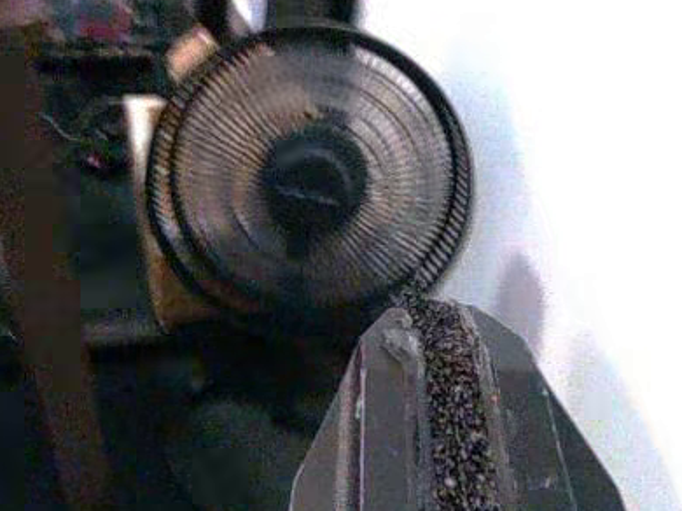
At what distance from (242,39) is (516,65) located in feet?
0.912

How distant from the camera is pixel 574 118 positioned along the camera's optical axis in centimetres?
64.7

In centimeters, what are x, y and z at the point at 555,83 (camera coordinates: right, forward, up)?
(20.2, 66.8, 16.2)

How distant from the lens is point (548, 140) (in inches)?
27.28

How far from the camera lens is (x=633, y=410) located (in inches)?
24.15

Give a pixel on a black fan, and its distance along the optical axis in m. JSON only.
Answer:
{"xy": [308, 174], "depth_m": 0.732}

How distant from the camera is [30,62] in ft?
1.373

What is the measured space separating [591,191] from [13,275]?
0.479 metres

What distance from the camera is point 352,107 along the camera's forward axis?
2.353 ft

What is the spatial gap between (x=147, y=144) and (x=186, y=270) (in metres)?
0.131

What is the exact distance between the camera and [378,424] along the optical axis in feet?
0.249

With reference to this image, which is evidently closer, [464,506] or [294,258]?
[464,506]

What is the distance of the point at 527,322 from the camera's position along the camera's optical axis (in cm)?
77.0

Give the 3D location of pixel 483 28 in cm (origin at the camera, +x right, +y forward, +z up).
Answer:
(15.6, 77.5, 24.8)

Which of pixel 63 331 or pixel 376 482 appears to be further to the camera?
pixel 63 331

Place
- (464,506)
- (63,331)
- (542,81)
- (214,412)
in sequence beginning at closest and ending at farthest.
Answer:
(464,506), (63,331), (542,81), (214,412)

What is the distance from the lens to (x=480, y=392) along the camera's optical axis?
0.251 feet

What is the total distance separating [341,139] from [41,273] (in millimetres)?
330
